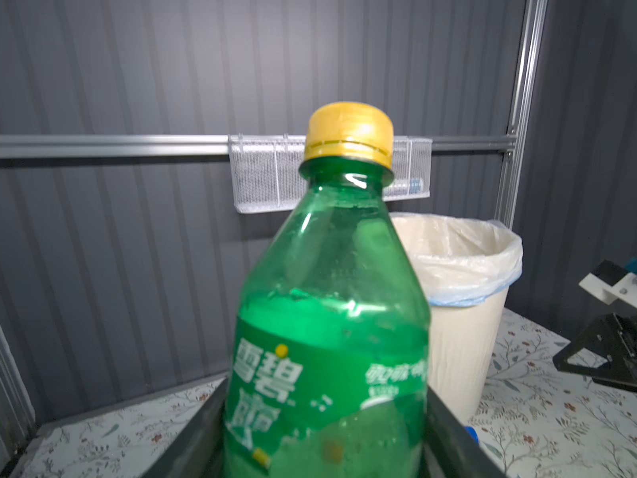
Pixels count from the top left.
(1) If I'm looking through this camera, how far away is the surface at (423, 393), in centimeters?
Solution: 7.2
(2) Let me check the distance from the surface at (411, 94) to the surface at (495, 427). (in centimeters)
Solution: 64.6
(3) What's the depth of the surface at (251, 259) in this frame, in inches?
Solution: 23.3
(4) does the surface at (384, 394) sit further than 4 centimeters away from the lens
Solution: Yes
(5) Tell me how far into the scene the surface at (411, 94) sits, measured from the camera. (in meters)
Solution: 0.624
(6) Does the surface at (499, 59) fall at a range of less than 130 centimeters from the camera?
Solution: Yes
